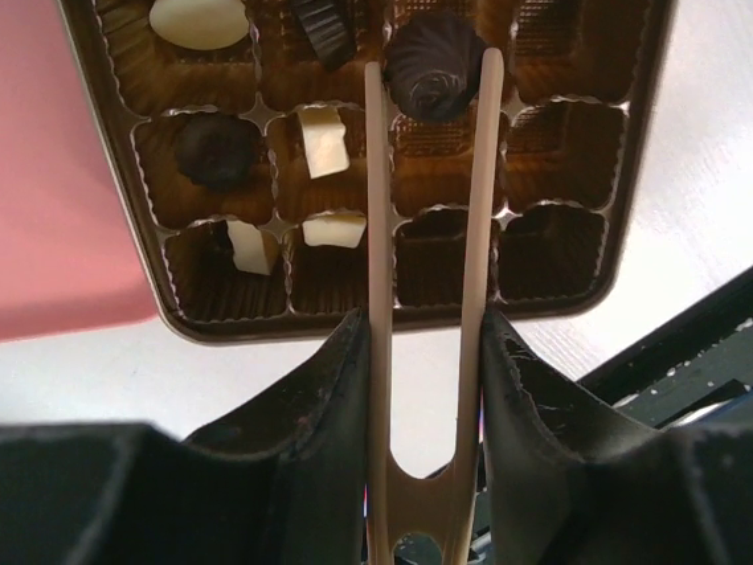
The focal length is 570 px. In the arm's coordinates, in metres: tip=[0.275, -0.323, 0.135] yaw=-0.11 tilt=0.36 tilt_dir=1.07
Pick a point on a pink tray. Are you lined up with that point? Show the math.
Pink tray: at (3, 257)
Where the gripper would land: (397, 184)
Gap right in the picture ≈ -0.177 m
Gap up in the picture ≈ -0.041 m
Picture right, in the arm's axes = (cos(yaw), sin(yaw)) = (cos(-0.11), sin(-0.11)) = (0.994, -0.110)
Picture up, in the arm's axes = (-sin(yaw), cos(yaw)) = (0.110, 0.994)
Move = gap right × picture right + gap up × picture up = -0.177 × (0.994, -0.110) + (-0.041) × (0.110, 0.994) = (-0.180, -0.021) m
New position = tip + move = (0.275, -0.323) + (-0.180, -0.021) = (0.095, -0.344) m
Distance to move = √((-0.180)² + (-0.021)²) = 0.181 m
Lined up (within 0.02 m)? 0.181 ≥ 0.02, so no
